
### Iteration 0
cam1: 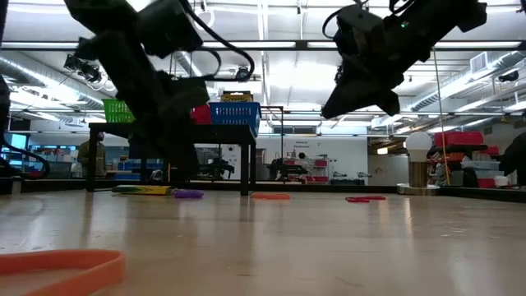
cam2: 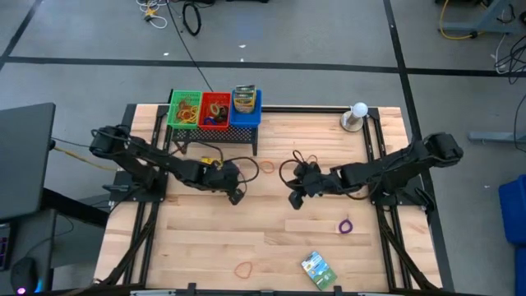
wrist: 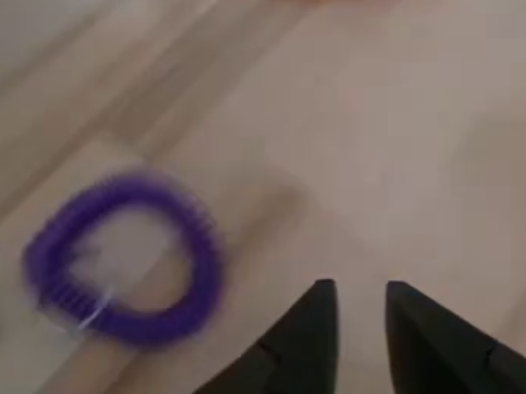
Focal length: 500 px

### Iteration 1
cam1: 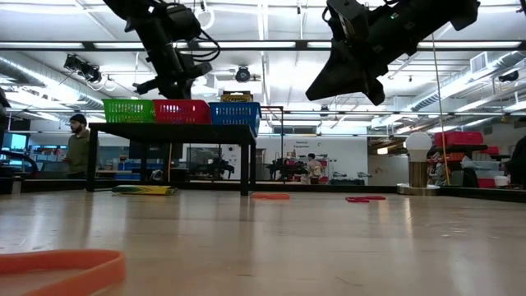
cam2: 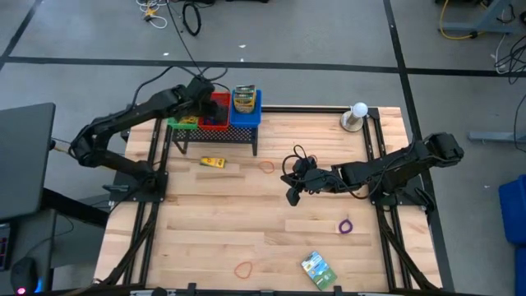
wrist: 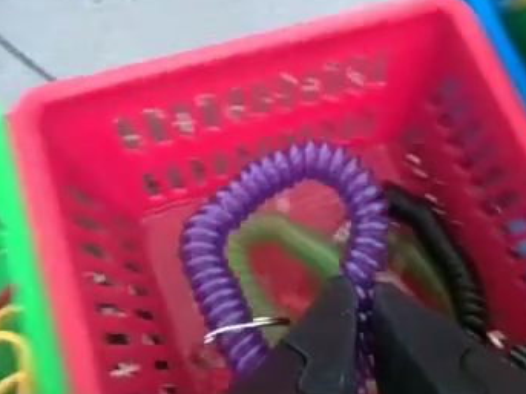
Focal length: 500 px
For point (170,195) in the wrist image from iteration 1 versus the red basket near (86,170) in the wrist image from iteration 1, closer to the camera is the red basket near (86,170) in the wrist image from iteration 1.
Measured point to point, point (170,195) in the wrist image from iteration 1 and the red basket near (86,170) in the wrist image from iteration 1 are 1.2 inches apart.
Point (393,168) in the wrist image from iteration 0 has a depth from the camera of 6.2 inches.
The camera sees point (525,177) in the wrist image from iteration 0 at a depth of 6.2 inches.
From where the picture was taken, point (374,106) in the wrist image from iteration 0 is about 6.5 inches away.
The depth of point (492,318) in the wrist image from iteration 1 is 5.4 inches.
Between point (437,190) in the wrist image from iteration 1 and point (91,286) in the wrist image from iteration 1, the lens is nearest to point (91,286) in the wrist image from iteration 1.
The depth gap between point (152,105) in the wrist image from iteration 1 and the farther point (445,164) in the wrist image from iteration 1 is 0.9 inches.
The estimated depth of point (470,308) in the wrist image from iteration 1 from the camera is 5.3 inches.
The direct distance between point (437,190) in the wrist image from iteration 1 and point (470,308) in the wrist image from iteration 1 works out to 1.5 inches.
